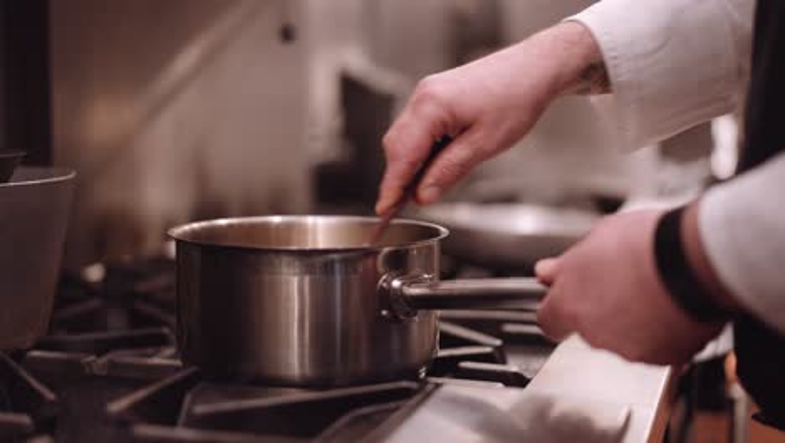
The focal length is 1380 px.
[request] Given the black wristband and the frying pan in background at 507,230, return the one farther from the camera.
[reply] frying pan in background
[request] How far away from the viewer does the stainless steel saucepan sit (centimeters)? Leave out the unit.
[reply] 88.0
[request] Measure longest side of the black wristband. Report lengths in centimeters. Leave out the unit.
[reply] 6.3
